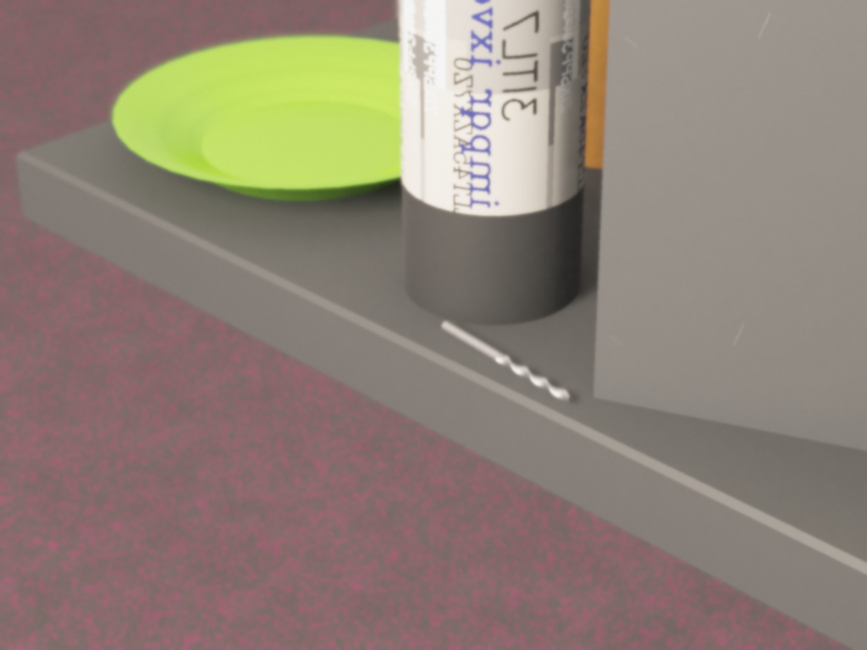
Does the spot at <839, 327> fall at a range of less than 1000 millimetres from the camera? Return a boolean. -> True
distance from camera to the spot at <681, 60> (mm)? Roughly is fine. Digits only. -> 547
Depth reading at the spot at <660, 272> (mm)? Roughly is fine. Digits only. -> 580
The plate located at <273, 117> is it farther from camera than the spot at <781, 345>? Return a boolean. -> True
Depth comparison between the spot at <615, 298> and the spot at <449, 448>: which is farther? -> spot at <449, 448>
I'd like to know the distance between the plate located at <273, 117> and the spot at <781, 345>. Answer in mm. Roughly is fine. Digits only. -> 283
Camera-to-spot at <854, 459> range (mm)? Roughly is fine. Digits only. -> 578
